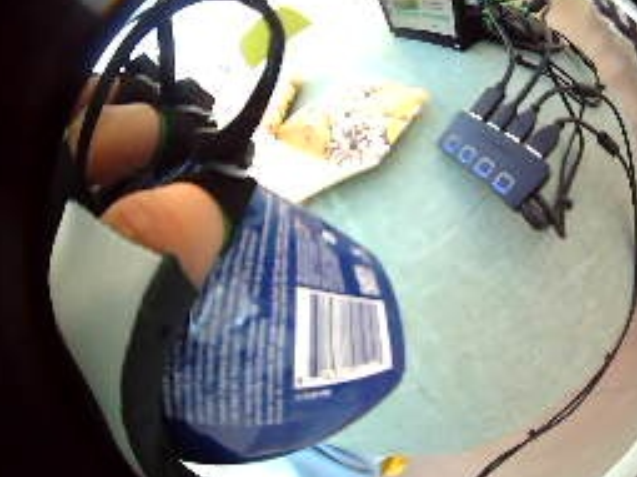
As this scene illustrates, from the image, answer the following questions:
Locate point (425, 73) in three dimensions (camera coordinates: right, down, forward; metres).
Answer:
(0.113, -0.196, 0.163)

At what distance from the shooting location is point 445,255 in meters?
0.141

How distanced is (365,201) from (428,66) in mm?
192

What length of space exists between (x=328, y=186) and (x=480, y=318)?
7.76 inches

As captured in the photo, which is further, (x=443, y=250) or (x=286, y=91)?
(x=286, y=91)

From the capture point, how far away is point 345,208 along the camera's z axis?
0.204 metres

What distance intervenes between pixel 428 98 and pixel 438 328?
22.9 centimetres

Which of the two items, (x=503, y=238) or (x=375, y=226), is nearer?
(x=503, y=238)

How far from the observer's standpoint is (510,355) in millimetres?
95

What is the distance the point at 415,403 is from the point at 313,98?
1.337ft

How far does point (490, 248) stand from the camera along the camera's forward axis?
0.119 metres

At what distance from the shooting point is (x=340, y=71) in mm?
245

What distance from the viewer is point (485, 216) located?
123mm

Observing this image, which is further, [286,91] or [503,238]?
[286,91]

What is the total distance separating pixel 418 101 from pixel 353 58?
17.7 cm

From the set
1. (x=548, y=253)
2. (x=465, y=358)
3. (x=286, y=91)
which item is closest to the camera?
(x=548, y=253)

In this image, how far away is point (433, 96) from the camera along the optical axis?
15.6cm

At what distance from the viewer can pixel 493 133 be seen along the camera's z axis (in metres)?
0.094

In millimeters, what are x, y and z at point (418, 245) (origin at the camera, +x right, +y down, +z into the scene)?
(82, 7, 156)

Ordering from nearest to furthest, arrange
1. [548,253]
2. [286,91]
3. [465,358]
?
[548,253] < [465,358] < [286,91]

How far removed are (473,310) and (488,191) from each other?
3.96 inches

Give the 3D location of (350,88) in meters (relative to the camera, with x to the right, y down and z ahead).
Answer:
(0.028, -0.178, 0.199)

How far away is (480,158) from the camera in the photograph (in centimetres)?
10.5
